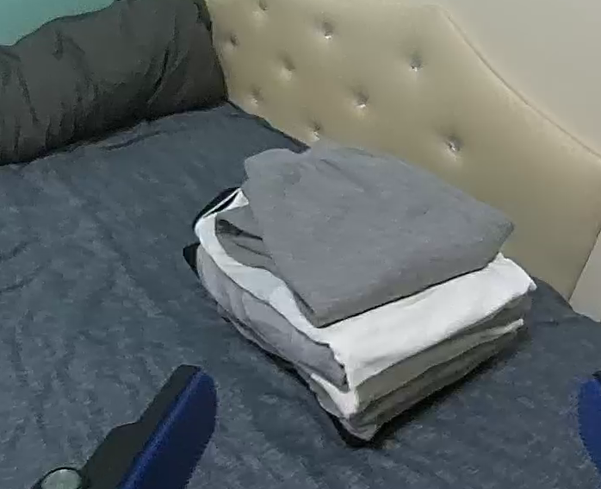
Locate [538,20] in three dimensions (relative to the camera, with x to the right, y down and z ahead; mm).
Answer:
(297, -290, 602)

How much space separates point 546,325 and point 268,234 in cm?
38.9

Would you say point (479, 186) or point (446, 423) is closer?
point (446, 423)

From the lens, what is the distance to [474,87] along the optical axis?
705 mm

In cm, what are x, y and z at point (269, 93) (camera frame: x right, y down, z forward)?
(-6.8, -29.6, 104.6)

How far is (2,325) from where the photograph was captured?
2.147 feet

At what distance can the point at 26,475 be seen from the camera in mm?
492

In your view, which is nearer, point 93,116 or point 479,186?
point 479,186

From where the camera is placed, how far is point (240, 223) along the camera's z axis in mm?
610

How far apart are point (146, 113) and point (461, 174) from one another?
2.134 ft

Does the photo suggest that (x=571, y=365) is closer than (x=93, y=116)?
Yes

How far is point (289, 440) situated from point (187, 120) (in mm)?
750

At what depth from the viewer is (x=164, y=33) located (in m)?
1.003

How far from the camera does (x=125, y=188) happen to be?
92.6 cm

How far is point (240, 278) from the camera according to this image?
580 mm

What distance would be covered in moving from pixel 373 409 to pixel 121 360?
325 mm

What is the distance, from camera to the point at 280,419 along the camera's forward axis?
572 mm
